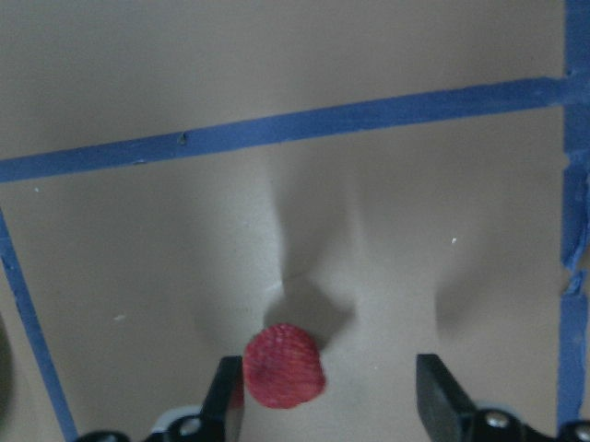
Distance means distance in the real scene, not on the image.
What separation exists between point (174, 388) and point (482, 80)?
184mm

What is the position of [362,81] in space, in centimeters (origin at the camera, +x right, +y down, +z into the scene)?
(2.3, -4.9, 14.8)

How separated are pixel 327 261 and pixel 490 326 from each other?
67 millimetres

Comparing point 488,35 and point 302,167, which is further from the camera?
point 302,167

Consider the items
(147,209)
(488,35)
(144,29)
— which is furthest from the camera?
(147,209)

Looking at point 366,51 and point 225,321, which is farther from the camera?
point 225,321

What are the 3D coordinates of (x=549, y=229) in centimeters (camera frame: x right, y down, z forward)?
(8.9, 0.3, 15.0)

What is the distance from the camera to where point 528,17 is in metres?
0.133

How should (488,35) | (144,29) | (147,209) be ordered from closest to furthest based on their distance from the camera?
(488,35) < (144,29) < (147,209)

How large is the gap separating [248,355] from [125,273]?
0.218 feet

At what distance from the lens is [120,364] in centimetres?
20.6

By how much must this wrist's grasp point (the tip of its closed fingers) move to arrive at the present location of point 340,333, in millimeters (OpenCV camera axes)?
(6, -11, 17)

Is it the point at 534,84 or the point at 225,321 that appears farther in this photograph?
the point at 225,321

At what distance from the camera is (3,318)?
212 millimetres

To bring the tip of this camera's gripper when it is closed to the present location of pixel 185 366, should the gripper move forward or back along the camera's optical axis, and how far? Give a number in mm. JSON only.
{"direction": "forward", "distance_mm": 38}

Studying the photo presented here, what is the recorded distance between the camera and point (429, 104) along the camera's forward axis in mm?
146

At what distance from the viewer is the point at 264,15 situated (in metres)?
0.148

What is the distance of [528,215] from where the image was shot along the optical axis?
150 mm

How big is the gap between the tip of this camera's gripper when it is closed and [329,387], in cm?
3.0

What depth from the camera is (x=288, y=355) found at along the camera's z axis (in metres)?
0.169

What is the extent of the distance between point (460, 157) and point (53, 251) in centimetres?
17.8

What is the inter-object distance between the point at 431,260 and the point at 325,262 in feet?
0.133

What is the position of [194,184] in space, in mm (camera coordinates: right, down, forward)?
(-41, -15, 171)

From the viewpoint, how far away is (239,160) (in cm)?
16.5

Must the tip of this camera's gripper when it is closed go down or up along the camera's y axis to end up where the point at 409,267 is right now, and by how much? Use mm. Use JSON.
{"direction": "up", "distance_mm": 41}

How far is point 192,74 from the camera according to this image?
15.9 cm

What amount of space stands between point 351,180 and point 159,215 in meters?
0.081
